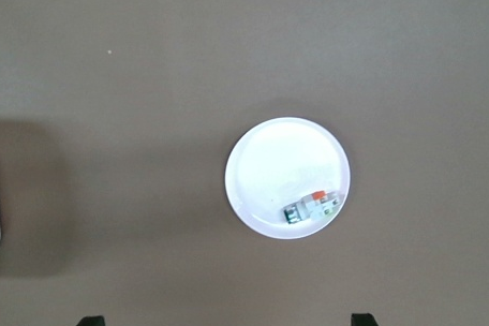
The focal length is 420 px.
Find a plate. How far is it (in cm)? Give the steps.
Position in the image: (289, 159)
Opposite edges: (225, 178), (350, 178)
Span in the image = 350 - 225 = 125 px
Real span ≈ 18.6 cm
Depth = focal length * real span / span in the image = 420 * 18.6 / 125 = 62.5 cm
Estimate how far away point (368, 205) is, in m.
0.64
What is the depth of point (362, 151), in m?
0.62
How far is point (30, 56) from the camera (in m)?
0.61
